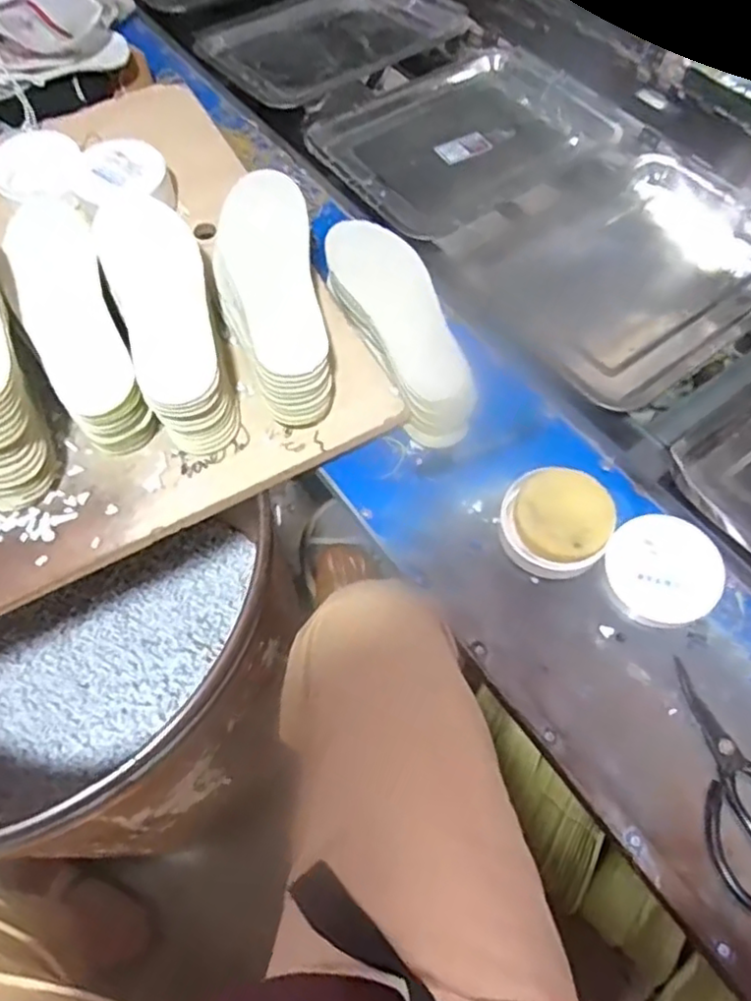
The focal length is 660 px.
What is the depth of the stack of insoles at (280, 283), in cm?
65.8
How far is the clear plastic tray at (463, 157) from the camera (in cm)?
87.1
